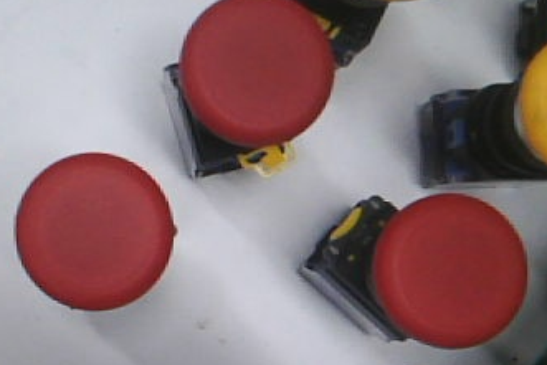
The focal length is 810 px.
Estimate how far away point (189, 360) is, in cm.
27.1
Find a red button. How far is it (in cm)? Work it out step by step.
Location: (255, 56)
Edge pixels: (202, 14), (310, 123)
Span in the image = sqrt((310 - 202)^2 + (123 - 14)^2) = 153 px
Actual span: about 3.8 cm
Depth = focal length * actual span / span in the image = 810 * 3.8 / 153 = 20.1 cm
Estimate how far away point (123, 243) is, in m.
0.195
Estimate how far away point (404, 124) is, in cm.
27.9
